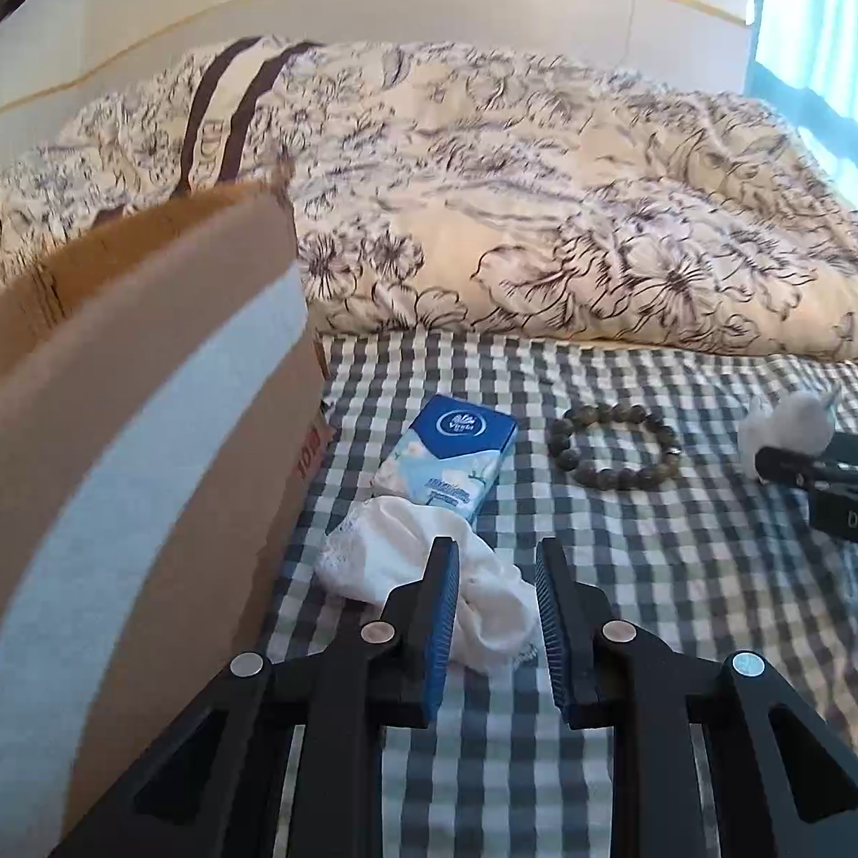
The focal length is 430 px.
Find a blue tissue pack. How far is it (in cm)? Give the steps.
Pixel: (451, 457)
Edges: (397, 442), (499, 470)
Apparent size = √((499 − 397)² + (470 − 442)²) = 106 px
Actual size ≈ 5.5 cm
Depth = focal length × actual size ÷ apparent size = 430 × 5.5 ÷ 106 = 22.3 cm
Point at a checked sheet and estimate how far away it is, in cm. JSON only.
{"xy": [651, 535], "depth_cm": 21.0}
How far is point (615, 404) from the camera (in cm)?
28.4
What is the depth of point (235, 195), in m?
0.146
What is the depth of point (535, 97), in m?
0.441
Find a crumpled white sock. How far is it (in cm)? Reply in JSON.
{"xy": [489, 610], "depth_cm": 15.2}
